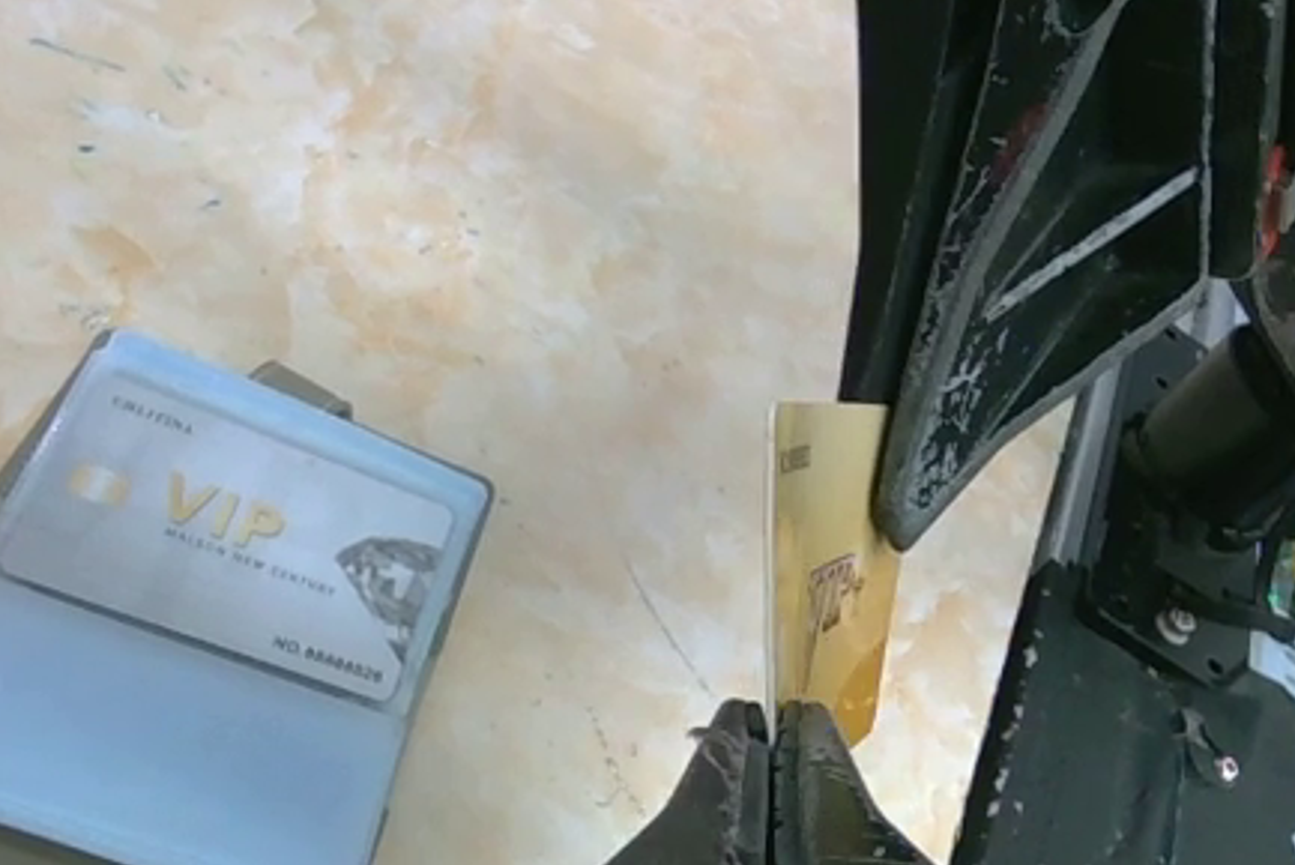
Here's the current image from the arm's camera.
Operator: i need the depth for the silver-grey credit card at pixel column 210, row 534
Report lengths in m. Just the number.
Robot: 0.290
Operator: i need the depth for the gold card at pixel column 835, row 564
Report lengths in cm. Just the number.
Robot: 18.4
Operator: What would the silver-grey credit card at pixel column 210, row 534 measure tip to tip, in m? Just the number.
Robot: 0.089
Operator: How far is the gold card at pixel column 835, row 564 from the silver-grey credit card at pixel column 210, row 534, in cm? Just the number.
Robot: 17.3
